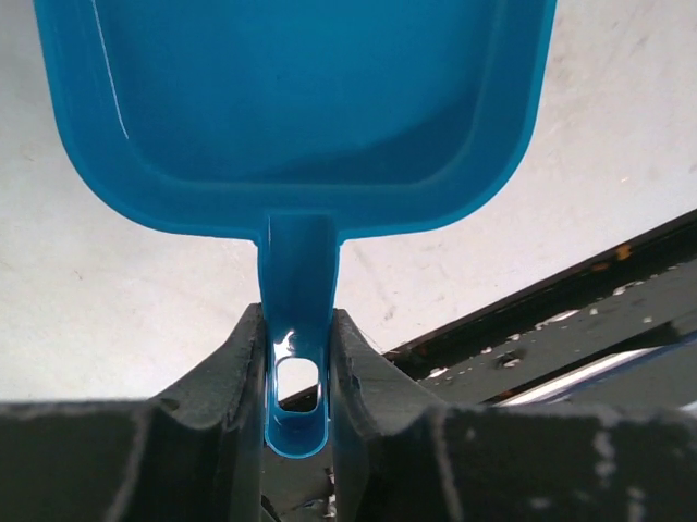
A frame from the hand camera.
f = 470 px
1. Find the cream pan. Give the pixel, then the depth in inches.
I can't find the cream pan in this picture.
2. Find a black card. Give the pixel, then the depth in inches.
This image doesn't seem to have a black card in it.
